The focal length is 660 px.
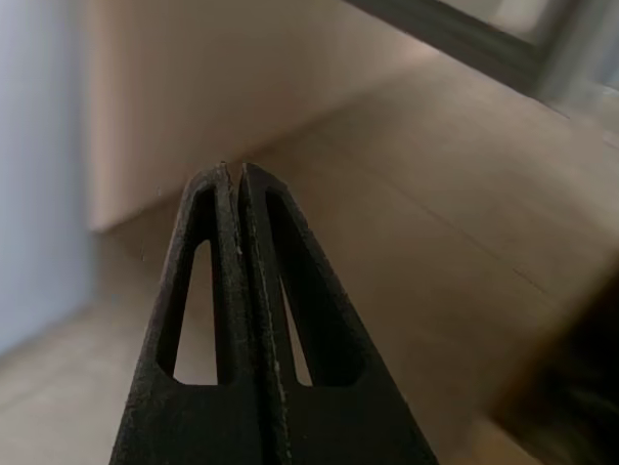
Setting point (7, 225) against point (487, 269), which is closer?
point (7, 225)

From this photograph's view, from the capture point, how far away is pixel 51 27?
72.4 centimetres

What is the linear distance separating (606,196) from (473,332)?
0.53 meters

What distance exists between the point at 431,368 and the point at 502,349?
151 mm

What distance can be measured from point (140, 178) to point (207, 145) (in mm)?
166

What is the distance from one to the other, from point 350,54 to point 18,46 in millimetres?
919

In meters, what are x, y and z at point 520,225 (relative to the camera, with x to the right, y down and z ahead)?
(0.440, -0.018, 1.528)

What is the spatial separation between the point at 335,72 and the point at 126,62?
62.8cm

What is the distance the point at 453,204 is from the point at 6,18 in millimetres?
1093

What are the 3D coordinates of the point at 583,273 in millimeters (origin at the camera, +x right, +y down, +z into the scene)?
(539, 80, 1463)

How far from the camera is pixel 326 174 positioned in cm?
154.5

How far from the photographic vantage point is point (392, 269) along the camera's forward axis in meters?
1.40

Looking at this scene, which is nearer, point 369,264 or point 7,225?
point 7,225

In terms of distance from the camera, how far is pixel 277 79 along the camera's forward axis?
1331mm

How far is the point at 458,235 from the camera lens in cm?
148.4

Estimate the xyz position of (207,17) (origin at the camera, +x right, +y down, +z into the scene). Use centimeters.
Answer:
(-16.5, -34.8, 104.8)

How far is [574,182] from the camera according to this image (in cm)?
163.6

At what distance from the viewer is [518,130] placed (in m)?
1.73

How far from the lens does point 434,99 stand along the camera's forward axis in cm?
176.3

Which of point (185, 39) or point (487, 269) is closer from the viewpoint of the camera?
point (185, 39)

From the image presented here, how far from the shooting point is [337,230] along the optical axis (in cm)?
144.3
